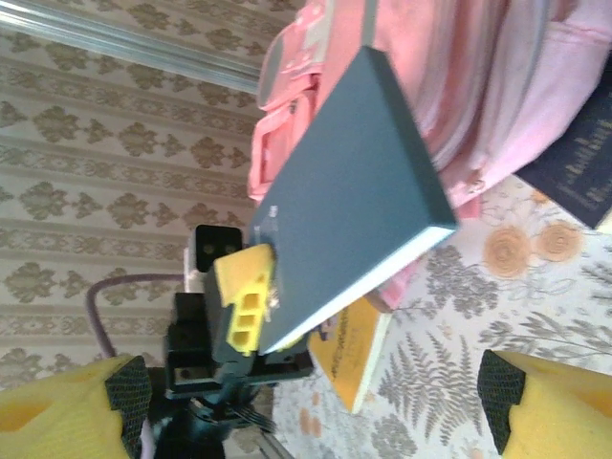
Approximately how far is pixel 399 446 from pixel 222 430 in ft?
0.665

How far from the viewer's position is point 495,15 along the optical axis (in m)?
0.235

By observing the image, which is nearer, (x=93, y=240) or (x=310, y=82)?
(x=310, y=82)

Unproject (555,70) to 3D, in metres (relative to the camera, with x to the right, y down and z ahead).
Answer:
(0.147, -0.095, 0.221)

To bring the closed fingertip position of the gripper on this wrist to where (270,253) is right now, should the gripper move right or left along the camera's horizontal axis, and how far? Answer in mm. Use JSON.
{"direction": "left", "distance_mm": 23}

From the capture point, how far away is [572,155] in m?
0.246

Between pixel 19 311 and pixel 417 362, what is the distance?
0.636 m

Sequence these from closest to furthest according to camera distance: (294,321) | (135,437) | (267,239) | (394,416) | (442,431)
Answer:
(135,437) → (294,321) → (267,239) → (442,431) → (394,416)

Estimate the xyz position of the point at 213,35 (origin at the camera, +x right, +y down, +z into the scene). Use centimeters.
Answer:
(-18.3, -37.1, 71.1)

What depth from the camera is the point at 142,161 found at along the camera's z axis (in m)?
0.721

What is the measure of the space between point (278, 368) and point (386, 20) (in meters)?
0.274

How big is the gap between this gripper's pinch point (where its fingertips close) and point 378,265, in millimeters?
50

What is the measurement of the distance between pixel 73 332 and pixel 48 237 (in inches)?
6.68

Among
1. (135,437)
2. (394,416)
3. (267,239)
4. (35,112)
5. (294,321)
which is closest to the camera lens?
(135,437)

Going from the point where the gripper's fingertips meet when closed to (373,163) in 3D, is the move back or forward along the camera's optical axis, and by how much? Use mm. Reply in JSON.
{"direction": "forward", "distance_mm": 47}

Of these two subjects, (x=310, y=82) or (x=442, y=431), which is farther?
(x=310, y=82)

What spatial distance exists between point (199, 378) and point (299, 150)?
0.491 ft

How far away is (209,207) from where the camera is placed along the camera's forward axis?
767 mm

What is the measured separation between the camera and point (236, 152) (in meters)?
0.805

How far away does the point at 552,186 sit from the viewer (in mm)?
257

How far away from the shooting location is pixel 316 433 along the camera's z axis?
1.787 feet

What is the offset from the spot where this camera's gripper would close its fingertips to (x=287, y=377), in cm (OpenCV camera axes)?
(-1.5, 6.2, 15.3)

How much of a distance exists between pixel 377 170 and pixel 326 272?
0.162ft

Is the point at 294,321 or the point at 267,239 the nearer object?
the point at 294,321

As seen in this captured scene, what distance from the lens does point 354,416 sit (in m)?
0.461

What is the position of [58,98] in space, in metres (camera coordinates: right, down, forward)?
(-0.456, -0.237, 0.673)

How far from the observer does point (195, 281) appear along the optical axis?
0.281 metres
